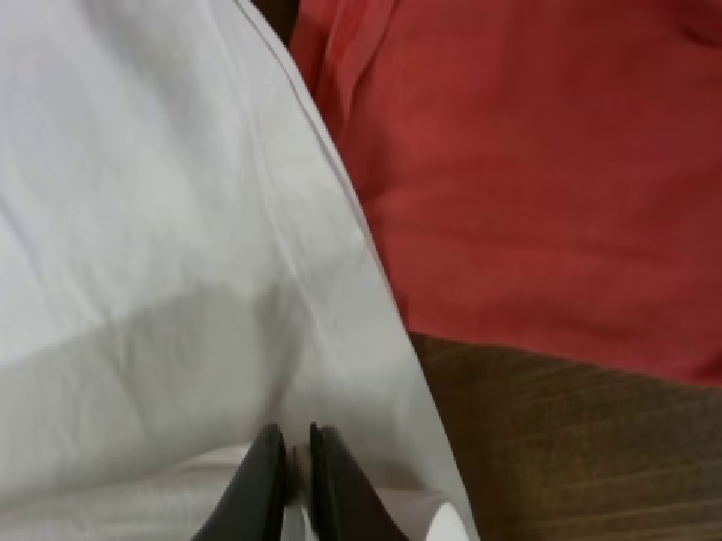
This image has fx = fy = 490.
Q1. Does point (x=167, y=182) fall at a range of less than 8 cm from the camera? Answer yes or no.
A1. no

Q2. 30 cm — is point (x=110, y=131) closer than that to the camera? Answer yes or no.
A2. yes

Q3. How far is point (x=352, y=471) from me, looking through this camera? Give it in cm.
A3. It's about 7.3 cm away.

Q4. What depth would a depth sensor at the camera report for point (x=715, y=268)? Give it in cm.
A4. The depth is 13.7 cm.

